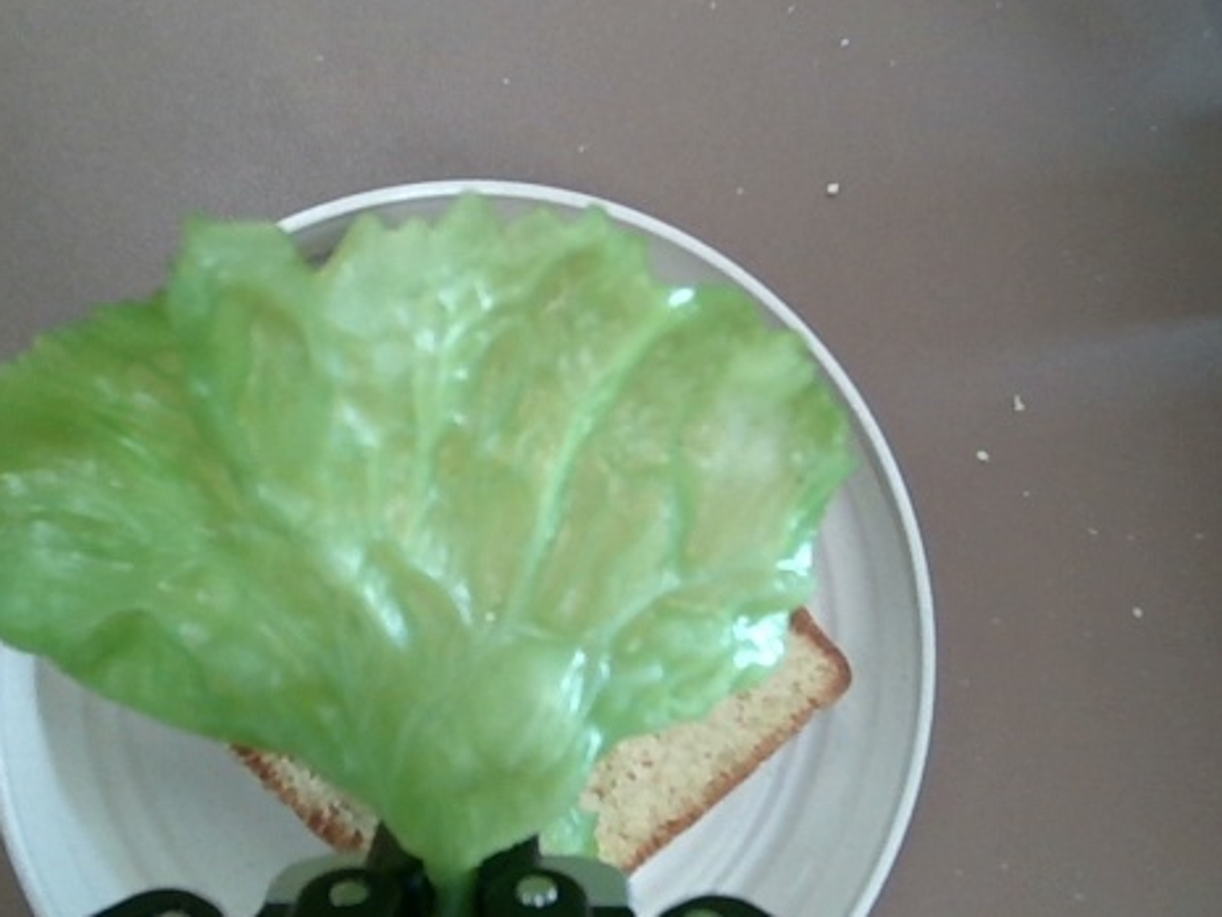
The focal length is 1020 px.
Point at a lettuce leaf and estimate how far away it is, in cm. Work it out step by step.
Position in the image: (377, 516)
Opposite edges: (95, 315), (759, 678)
Span in the image = √((759 - 95)² + (678 - 315)²) = 757 px
Real span ≈ 9.5 cm
Distance from the camera = focal length · real span / span in the image = 1020 · 9.5 / 757 = 12.8 cm
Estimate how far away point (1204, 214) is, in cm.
30.7
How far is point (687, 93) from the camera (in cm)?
26.6
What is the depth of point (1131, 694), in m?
0.28
